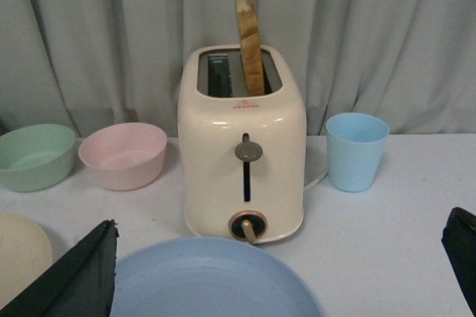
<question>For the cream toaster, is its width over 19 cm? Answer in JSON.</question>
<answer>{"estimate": false}</answer>
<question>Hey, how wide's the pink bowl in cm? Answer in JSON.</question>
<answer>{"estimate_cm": 11.2}</answer>
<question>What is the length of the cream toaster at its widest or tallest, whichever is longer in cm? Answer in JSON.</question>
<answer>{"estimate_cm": 19.9}</answer>
